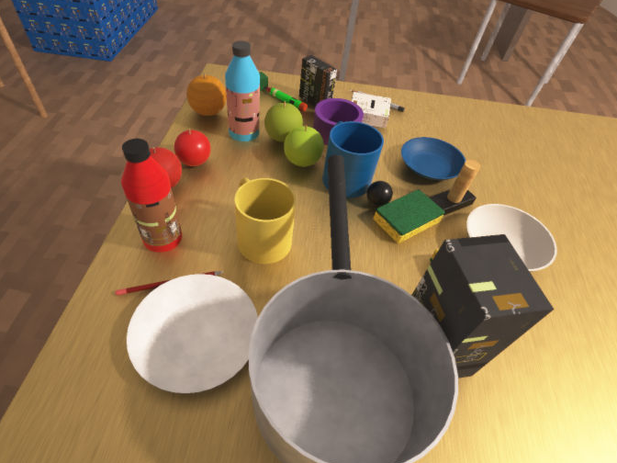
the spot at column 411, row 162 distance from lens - 0.752 m
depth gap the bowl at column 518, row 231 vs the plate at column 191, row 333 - 0.170 m
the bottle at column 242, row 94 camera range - 0.677 m
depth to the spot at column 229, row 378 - 0.433 m
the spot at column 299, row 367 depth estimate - 0.469 m
